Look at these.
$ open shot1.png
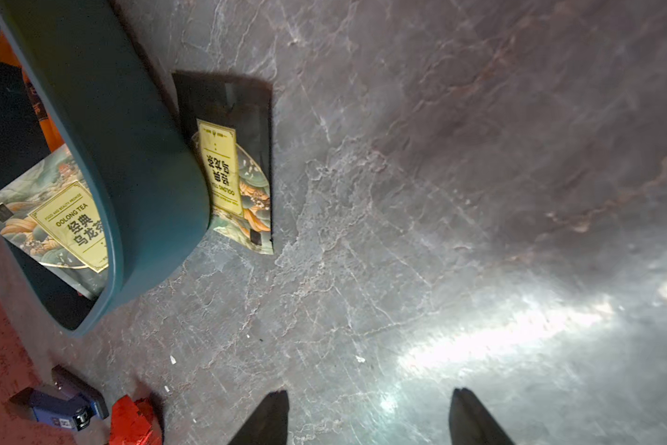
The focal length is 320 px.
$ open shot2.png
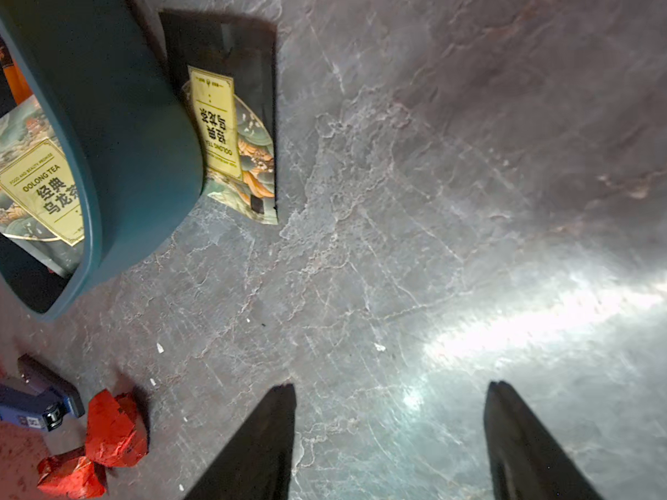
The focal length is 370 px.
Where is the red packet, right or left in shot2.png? Left
